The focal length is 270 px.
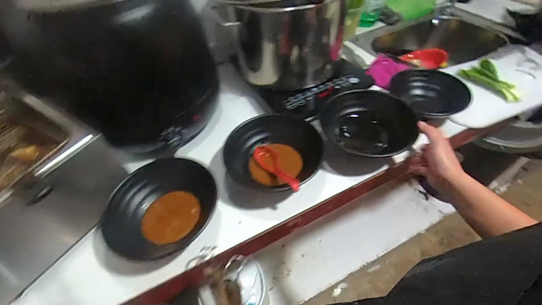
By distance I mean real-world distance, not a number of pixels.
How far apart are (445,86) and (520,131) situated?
577mm

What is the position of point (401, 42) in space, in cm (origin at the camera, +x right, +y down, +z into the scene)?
(49.2, -41.4, 99.0)

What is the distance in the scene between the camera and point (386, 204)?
54.98 inches

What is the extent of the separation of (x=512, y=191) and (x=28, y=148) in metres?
2.00

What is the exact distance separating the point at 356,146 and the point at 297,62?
1.070 feet

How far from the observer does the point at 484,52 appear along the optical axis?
0.83 metres

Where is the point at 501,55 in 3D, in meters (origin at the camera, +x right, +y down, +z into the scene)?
(0.658, -0.277, 0.751)

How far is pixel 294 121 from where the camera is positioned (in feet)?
1.91

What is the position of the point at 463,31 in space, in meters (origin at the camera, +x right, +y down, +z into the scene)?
(0.720, -0.451, 0.984)

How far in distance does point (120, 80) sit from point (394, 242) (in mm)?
1301

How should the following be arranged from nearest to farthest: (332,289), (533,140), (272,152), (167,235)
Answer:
(167,235) → (272,152) → (533,140) → (332,289)

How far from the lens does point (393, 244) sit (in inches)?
50.16

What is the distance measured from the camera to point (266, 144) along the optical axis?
57.5cm

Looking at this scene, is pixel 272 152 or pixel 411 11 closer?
pixel 272 152

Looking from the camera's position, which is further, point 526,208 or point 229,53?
point 526,208

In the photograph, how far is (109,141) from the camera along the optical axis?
0.55 meters

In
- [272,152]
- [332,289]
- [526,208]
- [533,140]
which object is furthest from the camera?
[526,208]

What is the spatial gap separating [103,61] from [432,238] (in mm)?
1523

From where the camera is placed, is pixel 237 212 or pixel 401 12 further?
pixel 401 12

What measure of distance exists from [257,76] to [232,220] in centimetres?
48.7

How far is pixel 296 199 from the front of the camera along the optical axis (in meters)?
0.51

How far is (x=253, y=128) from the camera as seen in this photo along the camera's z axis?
57.2 cm

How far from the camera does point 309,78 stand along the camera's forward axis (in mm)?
691
